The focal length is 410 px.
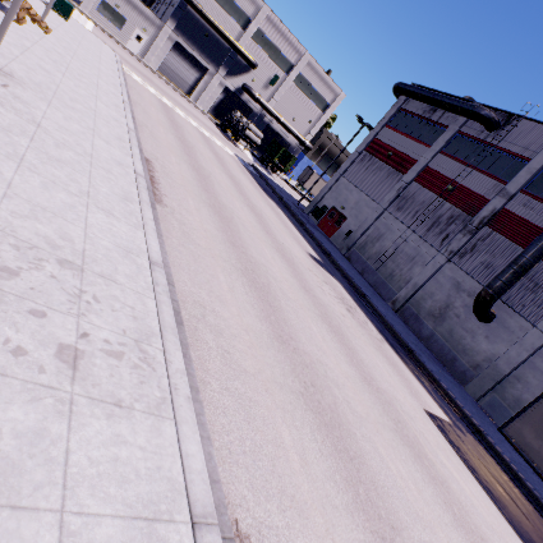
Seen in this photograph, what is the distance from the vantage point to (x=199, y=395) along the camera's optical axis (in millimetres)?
5915

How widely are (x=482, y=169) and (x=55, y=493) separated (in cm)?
3109

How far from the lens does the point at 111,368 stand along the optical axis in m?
4.83

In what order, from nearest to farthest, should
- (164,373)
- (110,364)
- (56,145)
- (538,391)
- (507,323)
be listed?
(110,364)
(164,373)
(56,145)
(538,391)
(507,323)

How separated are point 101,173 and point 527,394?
21503mm

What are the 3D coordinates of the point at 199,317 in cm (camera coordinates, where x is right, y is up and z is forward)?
(-141, -93, 806)

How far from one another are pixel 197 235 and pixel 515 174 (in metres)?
23.4

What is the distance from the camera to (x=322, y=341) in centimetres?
1229

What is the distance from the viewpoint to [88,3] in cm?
4778

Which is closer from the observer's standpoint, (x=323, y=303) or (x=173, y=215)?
(x=173, y=215)

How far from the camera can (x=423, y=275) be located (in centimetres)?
2755

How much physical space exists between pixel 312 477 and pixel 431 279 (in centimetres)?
2336

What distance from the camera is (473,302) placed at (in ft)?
75.0

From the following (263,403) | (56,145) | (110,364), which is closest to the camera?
(110,364)

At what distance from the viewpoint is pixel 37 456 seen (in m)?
3.38

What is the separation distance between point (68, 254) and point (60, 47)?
1784cm

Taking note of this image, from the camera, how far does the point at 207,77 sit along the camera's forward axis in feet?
183

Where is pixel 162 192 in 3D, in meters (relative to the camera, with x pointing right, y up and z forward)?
(-3.46, 2.49, 13.23)

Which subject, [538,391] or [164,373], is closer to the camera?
[164,373]

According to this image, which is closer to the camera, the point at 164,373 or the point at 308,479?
the point at 164,373

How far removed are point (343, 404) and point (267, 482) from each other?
4.38 m

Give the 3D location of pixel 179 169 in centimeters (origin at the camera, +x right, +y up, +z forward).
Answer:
(-391, 430, 1770)

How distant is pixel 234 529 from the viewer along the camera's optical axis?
448 centimetres
